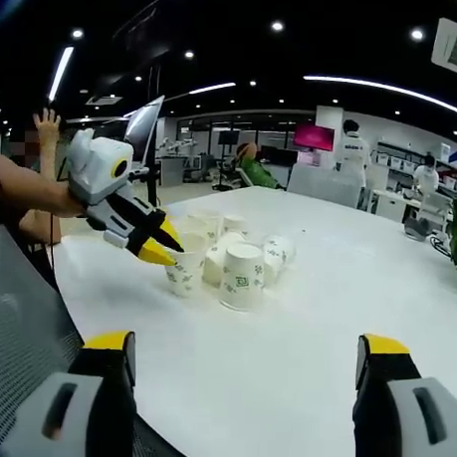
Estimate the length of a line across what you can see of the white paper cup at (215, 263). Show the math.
Actual size ≈ 10.0 cm
Edge pixels: (206, 280), (234, 232)
Apparent size = √((234 − 206)² + (280 − 232)²) = 56 px
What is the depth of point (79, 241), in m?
0.436
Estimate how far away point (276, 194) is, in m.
1.177
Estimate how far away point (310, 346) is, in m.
0.238
